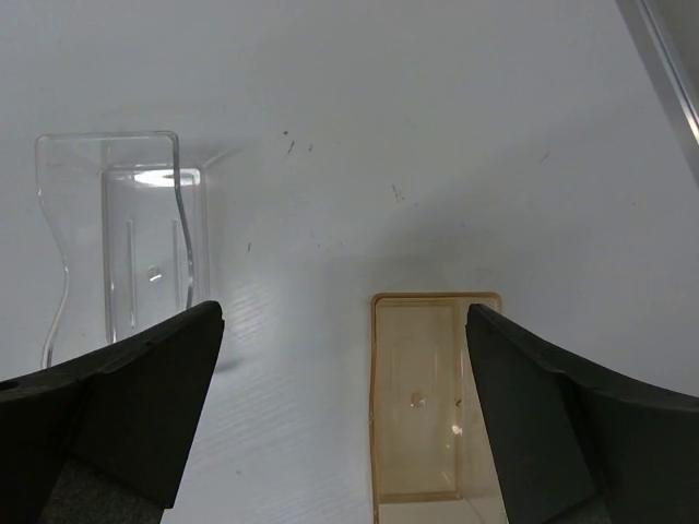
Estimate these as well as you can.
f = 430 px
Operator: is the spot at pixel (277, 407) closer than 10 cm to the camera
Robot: No
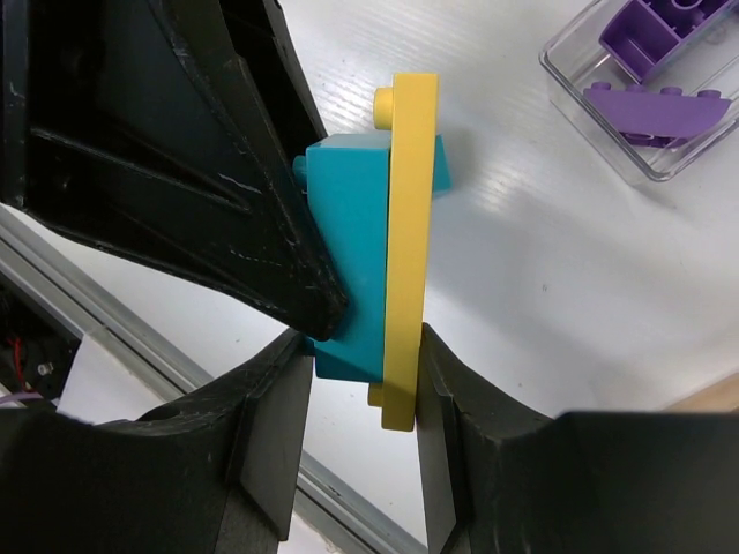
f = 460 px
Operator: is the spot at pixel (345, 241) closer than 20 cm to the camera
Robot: Yes
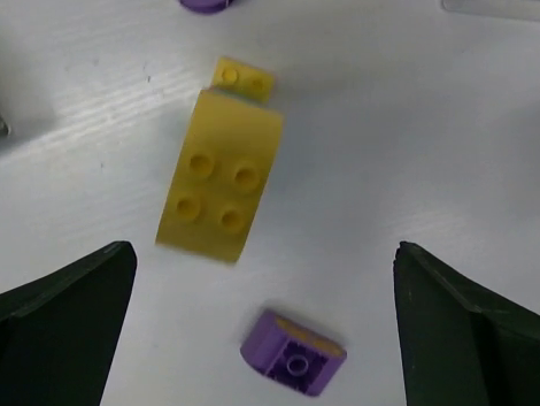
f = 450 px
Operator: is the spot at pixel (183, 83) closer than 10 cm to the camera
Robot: No
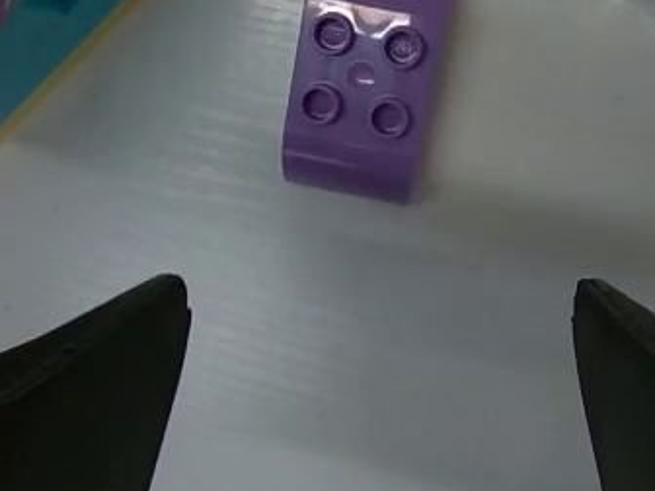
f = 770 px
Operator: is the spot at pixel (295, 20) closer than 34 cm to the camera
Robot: Yes
